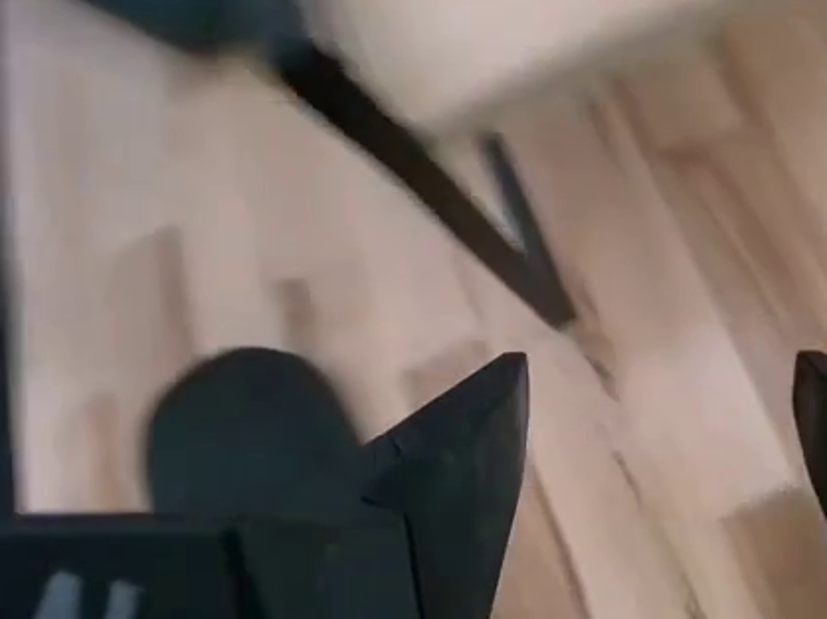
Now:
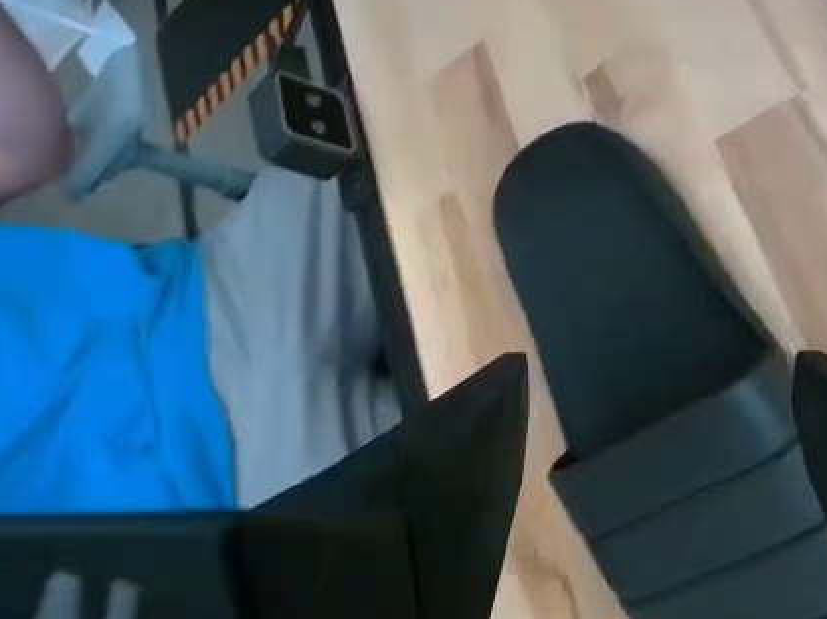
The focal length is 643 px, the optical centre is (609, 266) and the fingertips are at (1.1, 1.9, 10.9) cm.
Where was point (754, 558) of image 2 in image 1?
out of view
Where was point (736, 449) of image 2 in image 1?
out of view
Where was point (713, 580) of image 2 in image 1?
out of view
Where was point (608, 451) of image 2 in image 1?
out of view
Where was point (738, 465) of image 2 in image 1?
out of view
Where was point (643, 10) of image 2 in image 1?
[348, 229]
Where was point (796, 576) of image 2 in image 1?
out of view
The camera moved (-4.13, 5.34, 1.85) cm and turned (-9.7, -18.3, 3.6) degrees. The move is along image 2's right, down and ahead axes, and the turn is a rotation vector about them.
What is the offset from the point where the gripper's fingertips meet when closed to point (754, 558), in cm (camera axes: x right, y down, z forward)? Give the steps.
Same point in image 1: out of view, so can't triangulate
Depth ≈ 18.4 cm
Right of the camera = (x - centre x) · depth / focal length = (754 - 609) · 18.4 / 643 = 4.1 cm
Down from the camera = (y - centre y) · depth / focal length = (558 - 266) · 18.4 / 643 = 8.4 cm
From the fingertips = (right, down, depth) - fingertips = (4.1, 8.4, 18.4) - (1.1, 1.9, 10.9) = (3.0, 6.5, 7.5) cm
If I closed now, would that point be between the fingertips? no
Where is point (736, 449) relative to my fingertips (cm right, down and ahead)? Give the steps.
Same point in image 1: out of view, so can't triangulate
Depth ≈ 18.4 cm
Right of the camera = (x - centre x) · depth / focal length = (736 - 609) · 18.4 / 643 = 3.6 cm
Down from the camera = (y - centre y) · depth / focal length = (449 - 266) · 18.4 / 643 = 5.2 cm
From the fingertips = (right, down, depth) - fingertips = (3.6, 5.2, 18.4) - (1.1, 1.9, 10.9) = (2.5, 3.3, 7.5) cm
If I closed now, would that point be between the fingertips? no
